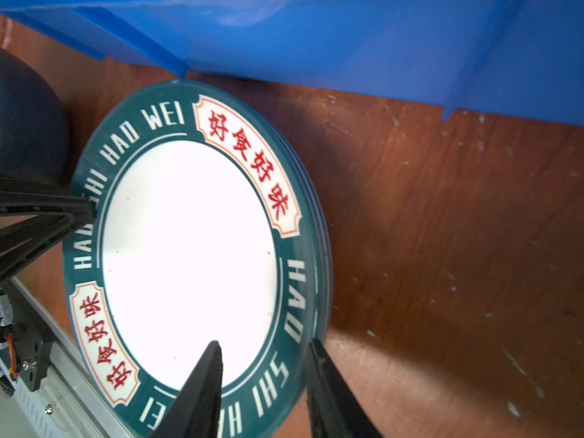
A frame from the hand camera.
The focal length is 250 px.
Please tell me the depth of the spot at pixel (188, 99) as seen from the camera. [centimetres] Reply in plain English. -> The camera sees the spot at pixel (188, 99) at a depth of 12.7 cm.
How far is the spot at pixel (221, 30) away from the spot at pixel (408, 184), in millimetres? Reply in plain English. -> Taking depth into account, the spot at pixel (221, 30) and the spot at pixel (408, 184) are 104 mm apart.
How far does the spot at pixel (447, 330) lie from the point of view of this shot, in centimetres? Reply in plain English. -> Seen from the camera, the spot at pixel (447, 330) lies at a depth of 12.1 cm.
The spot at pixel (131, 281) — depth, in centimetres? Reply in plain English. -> Along the camera's viewing axis, the spot at pixel (131, 281) is 16.7 cm out.
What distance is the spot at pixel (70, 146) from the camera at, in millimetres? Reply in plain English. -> The spot at pixel (70, 146) is at a depth of 226 mm.
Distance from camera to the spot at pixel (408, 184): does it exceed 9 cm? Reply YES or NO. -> YES
